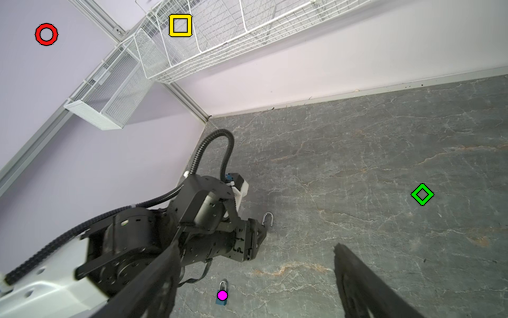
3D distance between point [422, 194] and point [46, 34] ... 961 millimeters.
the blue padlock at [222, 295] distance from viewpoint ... 407 millimeters.
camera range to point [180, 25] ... 518 millimeters.
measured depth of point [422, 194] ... 321 millimeters.
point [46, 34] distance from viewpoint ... 484 millimeters.
